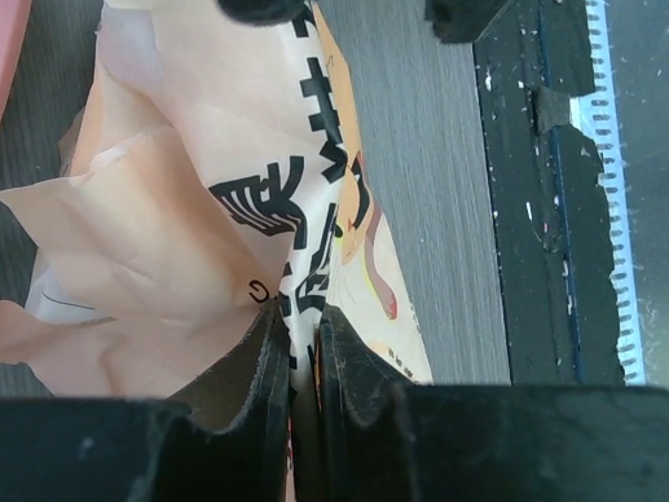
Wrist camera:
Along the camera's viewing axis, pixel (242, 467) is 5.0 cm out.
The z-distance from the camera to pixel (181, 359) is 16.1 cm.
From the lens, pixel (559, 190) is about 37.0 cm away.
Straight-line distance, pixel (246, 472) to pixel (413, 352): 15.1 cm.
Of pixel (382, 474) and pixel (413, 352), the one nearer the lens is pixel (382, 474).
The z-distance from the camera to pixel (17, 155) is 23.4 cm.
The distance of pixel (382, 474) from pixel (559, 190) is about 37.0 cm.
